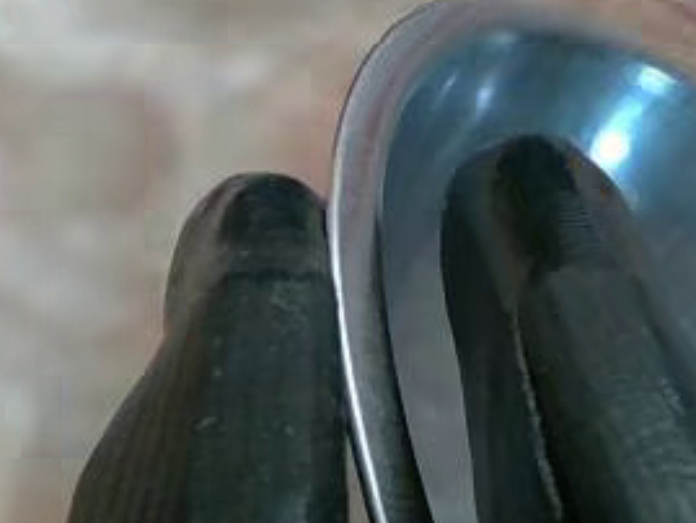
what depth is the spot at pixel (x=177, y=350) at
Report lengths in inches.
It's about 2.8 in away.
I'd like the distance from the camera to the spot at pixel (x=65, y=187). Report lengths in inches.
Roughly 10.0 in from the viewpoint.
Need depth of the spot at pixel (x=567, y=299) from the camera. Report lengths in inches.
Approximately 2.9 in.
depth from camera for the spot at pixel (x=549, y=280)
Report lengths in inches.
Depth: 3.1 in.
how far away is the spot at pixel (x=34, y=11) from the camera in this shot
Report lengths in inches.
Approximately 11.7 in.
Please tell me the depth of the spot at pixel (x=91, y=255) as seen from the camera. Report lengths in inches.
Estimated at 9.6 in.
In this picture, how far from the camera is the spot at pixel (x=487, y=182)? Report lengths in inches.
Close to 3.9 in.
